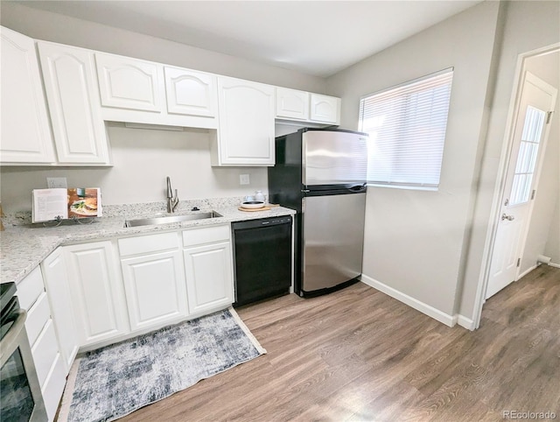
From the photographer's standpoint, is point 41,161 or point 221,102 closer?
point 41,161

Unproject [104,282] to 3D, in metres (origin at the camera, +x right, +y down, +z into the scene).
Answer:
(-1.24, 0.51, 1.62)

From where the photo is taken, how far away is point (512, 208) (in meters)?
2.28

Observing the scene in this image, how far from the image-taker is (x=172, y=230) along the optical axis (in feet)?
5.90

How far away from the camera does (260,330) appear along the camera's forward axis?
1945mm

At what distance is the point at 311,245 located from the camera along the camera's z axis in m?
2.30

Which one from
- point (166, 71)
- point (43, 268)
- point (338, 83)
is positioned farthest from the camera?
point (338, 83)

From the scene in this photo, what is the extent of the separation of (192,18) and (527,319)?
3788mm

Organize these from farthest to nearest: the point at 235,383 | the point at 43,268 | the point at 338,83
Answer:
the point at 338,83 → the point at 235,383 → the point at 43,268

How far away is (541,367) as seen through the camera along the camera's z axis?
5.09ft

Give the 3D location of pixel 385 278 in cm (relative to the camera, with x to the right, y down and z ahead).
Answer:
(115, 74, 249)

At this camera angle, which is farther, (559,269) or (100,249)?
(559,269)

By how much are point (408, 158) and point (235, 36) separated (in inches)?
76.0

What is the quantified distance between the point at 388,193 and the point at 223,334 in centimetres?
204

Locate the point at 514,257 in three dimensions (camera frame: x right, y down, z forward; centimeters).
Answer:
(264, 53, 258)

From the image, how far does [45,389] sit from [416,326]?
2486 millimetres

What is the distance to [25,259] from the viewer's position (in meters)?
1.14

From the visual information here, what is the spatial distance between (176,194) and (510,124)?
9.07 ft

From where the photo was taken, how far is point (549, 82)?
6.81ft

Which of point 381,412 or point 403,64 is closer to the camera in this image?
point 381,412

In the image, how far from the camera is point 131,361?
1.62 meters

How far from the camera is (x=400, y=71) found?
216 cm

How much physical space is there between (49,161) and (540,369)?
3628mm
